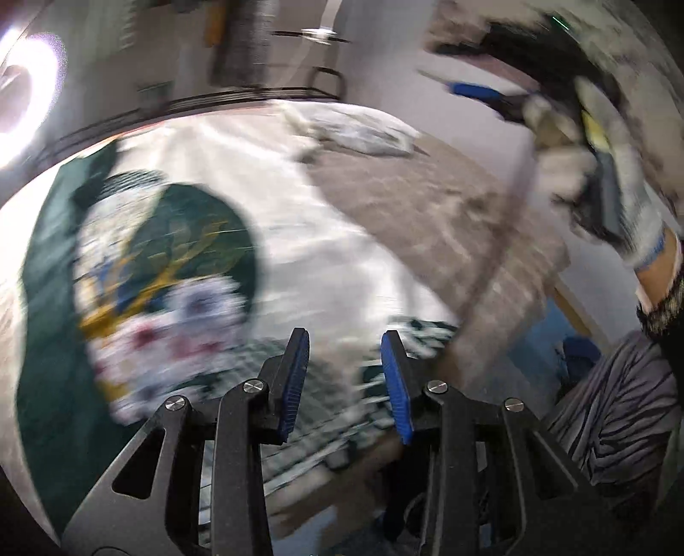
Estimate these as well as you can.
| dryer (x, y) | not in view |
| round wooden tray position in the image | not visible |
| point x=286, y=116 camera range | 16.5 inches |
